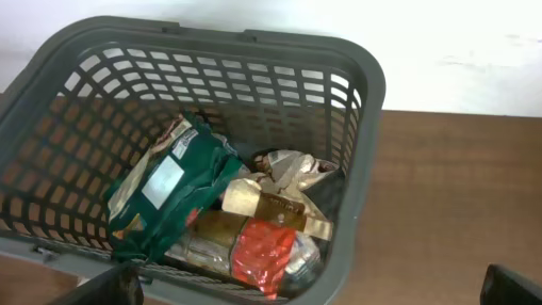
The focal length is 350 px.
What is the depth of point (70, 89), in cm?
48.0
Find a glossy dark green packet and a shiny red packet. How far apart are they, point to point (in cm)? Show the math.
Glossy dark green packet: at (183, 172), depth ≈ 44.3 cm
Shiny red packet: at (262, 251), depth ≈ 44.9 cm
Difference across the image ≈ 14.4 cm
Depth difference = 44.9 − 44.3 = 0.6 cm
Distance = √(difference across the image² + depth difference²) = √(14.4² + 0.6²) = 14.4 cm
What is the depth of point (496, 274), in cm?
8.8
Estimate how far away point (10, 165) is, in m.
0.406
